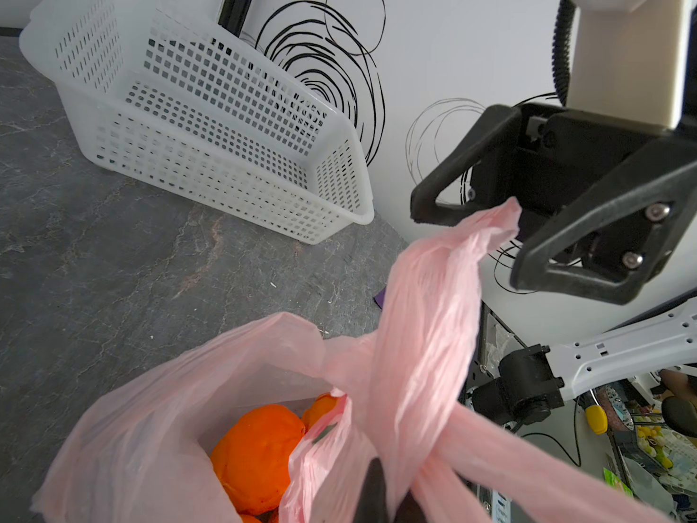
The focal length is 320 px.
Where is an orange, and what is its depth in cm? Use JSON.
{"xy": [249, 456], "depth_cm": 23.8}
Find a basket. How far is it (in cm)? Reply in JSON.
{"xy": [189, 115], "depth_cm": 47.0}
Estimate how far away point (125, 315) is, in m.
0.29
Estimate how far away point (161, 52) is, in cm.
43.7
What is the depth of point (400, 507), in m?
0.07
